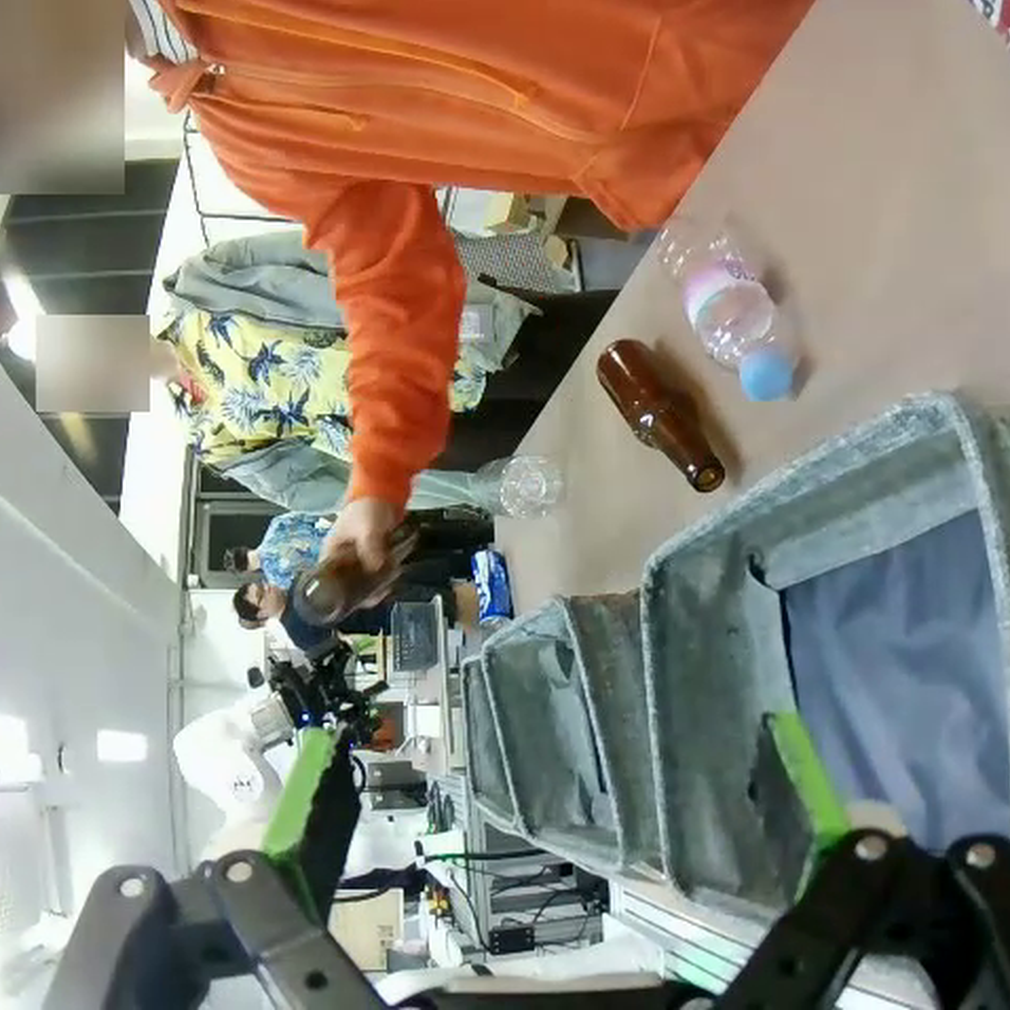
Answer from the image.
Query: Is the breadth of the blue cap smaller than 20 mm? Reply YES or NO.
Result: NO.
Query: closer one? the can near (489, 567) / the blue cap
Result: blue cap
Query: what is distance of the small plastic bottle near (730, 307) to the camera
Use mm. No need to be exact. Digits only.
Result: 460
